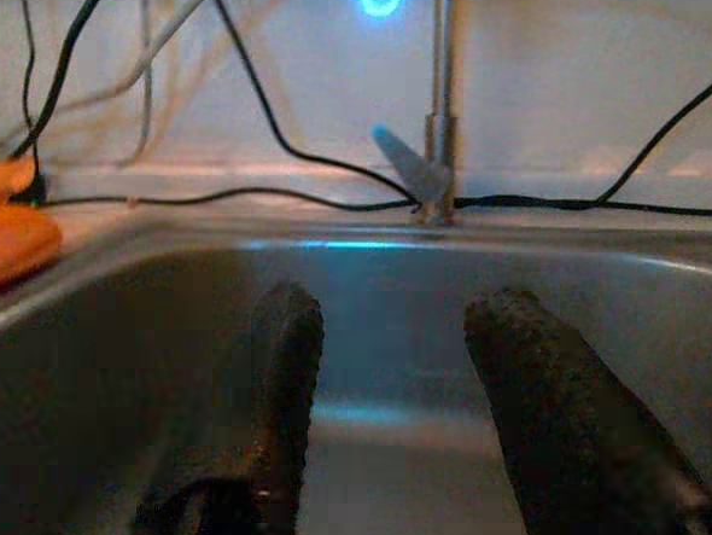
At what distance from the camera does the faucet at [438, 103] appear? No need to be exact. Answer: 38cm or so.
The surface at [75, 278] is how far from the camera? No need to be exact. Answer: It's about 32cm away.
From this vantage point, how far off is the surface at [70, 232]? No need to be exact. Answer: Close to 40cm.
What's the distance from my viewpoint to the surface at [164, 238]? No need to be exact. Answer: Close to 40cm.
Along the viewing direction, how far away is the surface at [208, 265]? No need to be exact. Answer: It's roughly 39cm from the lens.
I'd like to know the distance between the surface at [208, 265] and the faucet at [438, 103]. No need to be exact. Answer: The distance is about 22cm.
